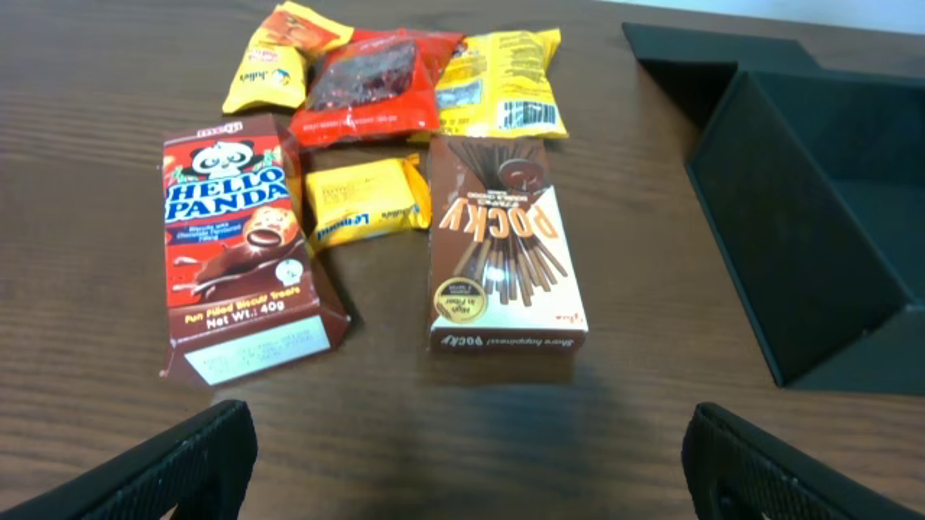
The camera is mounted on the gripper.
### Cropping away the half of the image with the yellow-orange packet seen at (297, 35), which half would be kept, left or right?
Right

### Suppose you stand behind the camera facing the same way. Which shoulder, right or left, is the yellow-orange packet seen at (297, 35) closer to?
Left

